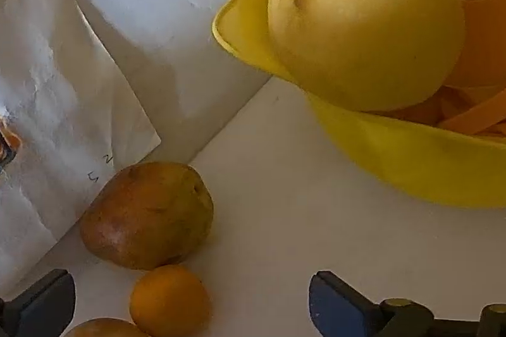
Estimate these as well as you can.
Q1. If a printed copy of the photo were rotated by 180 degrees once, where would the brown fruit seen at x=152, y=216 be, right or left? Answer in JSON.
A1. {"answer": "right"}

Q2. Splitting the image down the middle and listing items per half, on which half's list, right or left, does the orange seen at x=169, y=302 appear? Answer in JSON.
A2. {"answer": "left"}

